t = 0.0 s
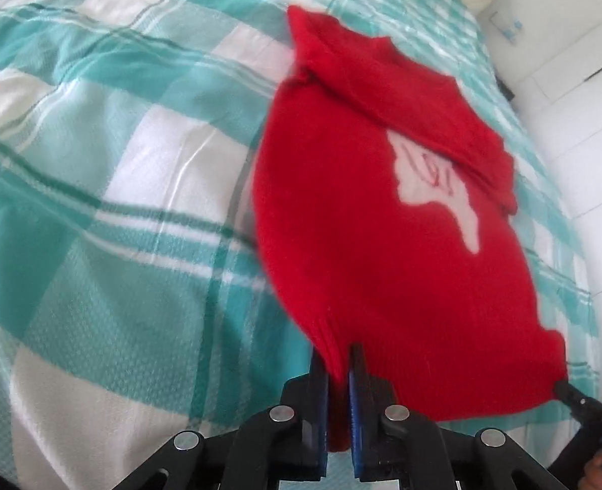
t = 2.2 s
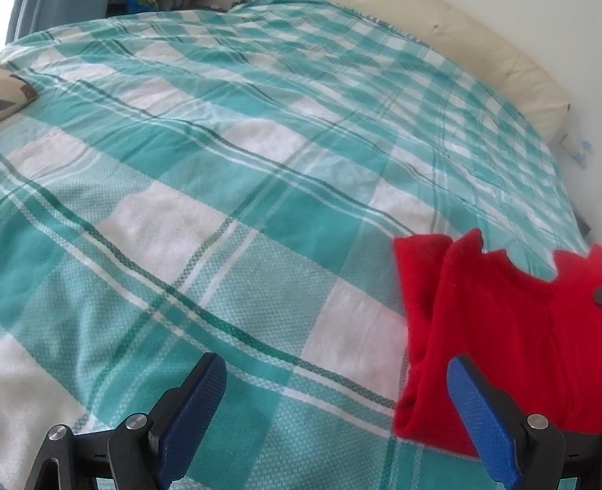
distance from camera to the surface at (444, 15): 1.065 meters.
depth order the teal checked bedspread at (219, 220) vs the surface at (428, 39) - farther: The surface at (428, 39).
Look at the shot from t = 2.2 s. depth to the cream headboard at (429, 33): 1.106 meters.
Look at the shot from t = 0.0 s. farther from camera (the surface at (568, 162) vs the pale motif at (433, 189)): The surface at (568, 162).
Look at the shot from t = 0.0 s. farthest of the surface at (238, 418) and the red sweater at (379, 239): The red sweater at (379, 239).
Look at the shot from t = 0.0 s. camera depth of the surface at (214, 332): 0.132 meters.
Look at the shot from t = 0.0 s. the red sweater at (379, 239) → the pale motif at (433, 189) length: 0.114 meters.
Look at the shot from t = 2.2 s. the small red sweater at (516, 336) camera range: 0.238 meters.
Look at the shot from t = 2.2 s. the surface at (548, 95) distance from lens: 1.056 meters.
